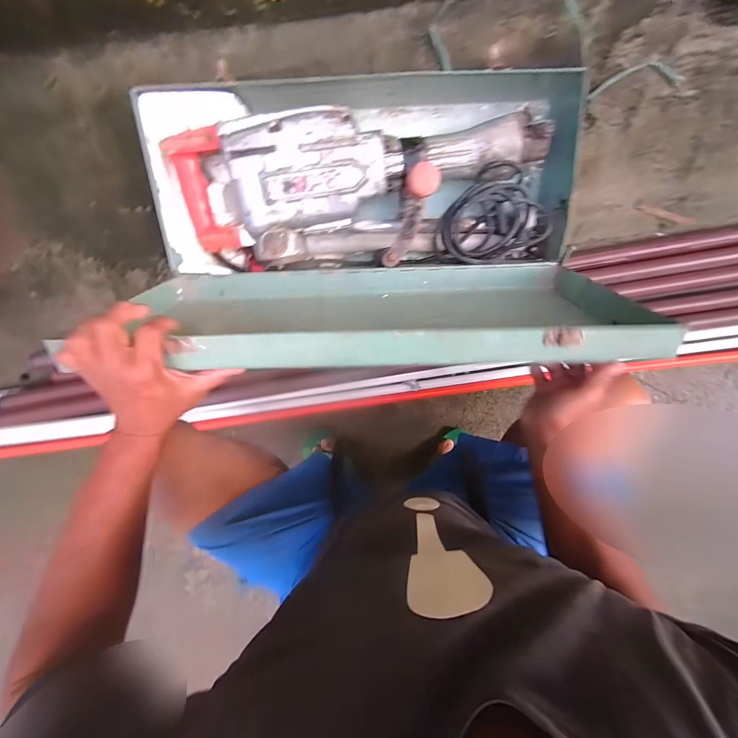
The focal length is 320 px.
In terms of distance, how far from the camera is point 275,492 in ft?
1.65

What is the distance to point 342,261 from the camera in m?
0.68

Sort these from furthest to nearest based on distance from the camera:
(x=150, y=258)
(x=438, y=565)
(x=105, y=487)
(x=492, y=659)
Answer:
(x=150, y=258) > (x=105, y=487) > (x=438, y=565) > (x=492, y=659)

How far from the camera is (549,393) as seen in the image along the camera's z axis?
432mm

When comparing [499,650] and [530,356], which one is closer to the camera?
[499,650]

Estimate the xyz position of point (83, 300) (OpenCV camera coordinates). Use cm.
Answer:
(-61.4, -14.6, 69.7)

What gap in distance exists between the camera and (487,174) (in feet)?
1.86

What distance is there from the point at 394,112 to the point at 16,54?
675 mm

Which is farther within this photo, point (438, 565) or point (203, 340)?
point (203, 340)

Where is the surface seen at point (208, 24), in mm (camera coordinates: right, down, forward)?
(-269, -577, 544)

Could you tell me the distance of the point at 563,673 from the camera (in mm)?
173

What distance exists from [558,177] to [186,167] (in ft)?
2.08

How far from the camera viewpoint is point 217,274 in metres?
0.60

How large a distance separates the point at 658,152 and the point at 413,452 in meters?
0.78

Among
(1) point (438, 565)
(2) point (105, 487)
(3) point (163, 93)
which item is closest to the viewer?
(1) point (438, 565)

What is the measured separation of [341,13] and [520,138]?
36.6 centimetres

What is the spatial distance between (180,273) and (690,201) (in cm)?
100.1

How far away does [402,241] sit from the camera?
0.55 m

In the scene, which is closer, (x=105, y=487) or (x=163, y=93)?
(x=105, y=487)

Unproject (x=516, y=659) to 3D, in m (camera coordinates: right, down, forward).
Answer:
(0.080, 0.159, 0.178)

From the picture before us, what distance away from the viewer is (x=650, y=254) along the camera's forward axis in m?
0.63

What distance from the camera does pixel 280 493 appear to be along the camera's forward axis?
1.659 feet

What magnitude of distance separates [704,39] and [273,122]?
28.99 inches
